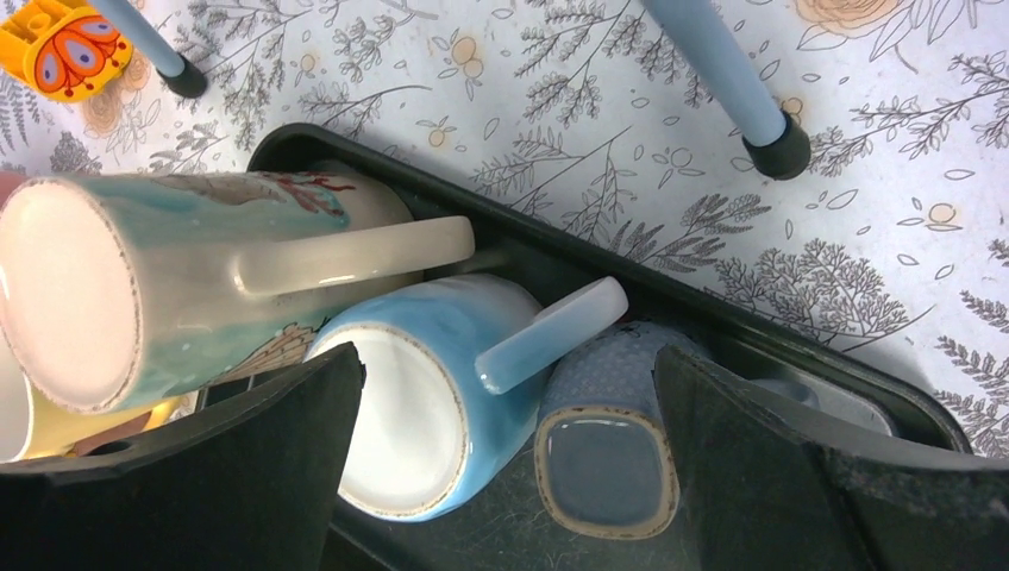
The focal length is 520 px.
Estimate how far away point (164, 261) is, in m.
0.148
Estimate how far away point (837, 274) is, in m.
0.200
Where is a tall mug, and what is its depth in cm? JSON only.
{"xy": [155, 287], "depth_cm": 14.5}
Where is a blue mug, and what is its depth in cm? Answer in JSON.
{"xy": [418, 406], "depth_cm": 17.0}
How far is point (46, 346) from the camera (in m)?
0.162
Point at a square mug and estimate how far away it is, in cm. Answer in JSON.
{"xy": [607, 465], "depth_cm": 14.9}
